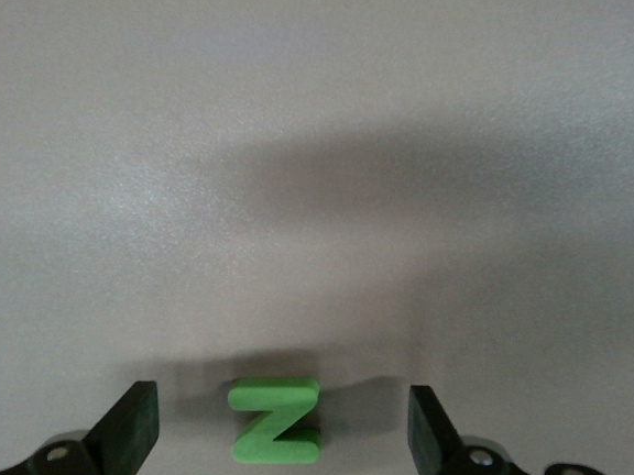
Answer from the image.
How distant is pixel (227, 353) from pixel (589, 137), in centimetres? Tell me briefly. 14.4 cm or so.
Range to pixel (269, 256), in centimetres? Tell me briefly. Pixel (269, 256) sits about 14.9 cm away.
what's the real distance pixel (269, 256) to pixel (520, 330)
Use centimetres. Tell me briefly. Somewhere around 9.2 cm.
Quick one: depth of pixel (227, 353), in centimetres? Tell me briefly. It's 15.3 cm away.
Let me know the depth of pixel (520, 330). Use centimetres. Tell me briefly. The camera is 15.0 cm from pixel (520, 330).
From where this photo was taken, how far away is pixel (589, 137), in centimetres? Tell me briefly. About 14.2 cm.
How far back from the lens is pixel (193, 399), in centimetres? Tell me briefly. Somewhere near 15.6 cm.
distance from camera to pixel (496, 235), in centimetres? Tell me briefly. Estimated at 14.6 cm.
